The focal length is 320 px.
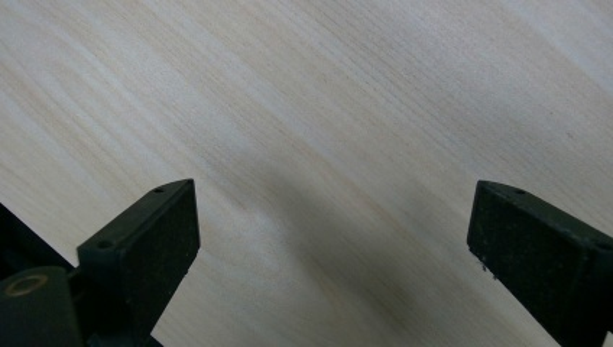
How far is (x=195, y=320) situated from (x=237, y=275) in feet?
0.094

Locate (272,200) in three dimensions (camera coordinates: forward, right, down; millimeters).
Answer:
(124, -13, 11)

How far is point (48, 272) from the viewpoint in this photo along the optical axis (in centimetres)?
5.6

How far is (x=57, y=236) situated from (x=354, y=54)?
147mm

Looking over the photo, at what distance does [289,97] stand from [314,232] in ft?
0.173

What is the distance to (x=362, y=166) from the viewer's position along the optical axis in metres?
0.118

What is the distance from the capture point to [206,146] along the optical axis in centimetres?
12.4

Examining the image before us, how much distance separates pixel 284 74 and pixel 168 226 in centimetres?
7.0

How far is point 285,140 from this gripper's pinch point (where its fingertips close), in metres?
0.026

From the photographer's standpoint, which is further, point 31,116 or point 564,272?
point 31,116

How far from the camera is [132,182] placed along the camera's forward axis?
0.129 metres

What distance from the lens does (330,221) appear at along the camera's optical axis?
4.82 inches

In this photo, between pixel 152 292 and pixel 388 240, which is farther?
pixel 388 240

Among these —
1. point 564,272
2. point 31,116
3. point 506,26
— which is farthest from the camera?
point 31,116

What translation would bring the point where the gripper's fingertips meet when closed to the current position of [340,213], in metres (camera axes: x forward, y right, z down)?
(0.009, 0.004, 0.009)

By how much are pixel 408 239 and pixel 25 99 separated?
16.7 centimetres

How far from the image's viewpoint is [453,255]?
11.9 centimetres

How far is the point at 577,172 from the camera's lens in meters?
0.110

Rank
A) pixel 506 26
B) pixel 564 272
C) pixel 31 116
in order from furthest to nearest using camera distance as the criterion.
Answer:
pixel 31 116
pixel 506 26
pixel 564 272

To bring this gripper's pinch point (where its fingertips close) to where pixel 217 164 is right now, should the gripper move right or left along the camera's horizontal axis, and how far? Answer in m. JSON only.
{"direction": "left", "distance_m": 0.044}

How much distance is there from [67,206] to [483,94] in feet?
0.566

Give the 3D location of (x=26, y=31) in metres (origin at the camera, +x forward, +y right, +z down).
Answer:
(0.127, -0.113, -0.058)

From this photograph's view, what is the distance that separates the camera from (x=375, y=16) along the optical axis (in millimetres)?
111

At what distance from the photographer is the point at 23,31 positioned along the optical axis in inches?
5.00

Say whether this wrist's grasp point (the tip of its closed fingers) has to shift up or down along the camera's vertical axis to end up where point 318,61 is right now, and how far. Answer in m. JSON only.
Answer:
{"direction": "up", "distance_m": 0.048}

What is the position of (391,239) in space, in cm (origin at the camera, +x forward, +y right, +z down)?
(12.1, 3.3, 2.5)

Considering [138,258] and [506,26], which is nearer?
[138,258]
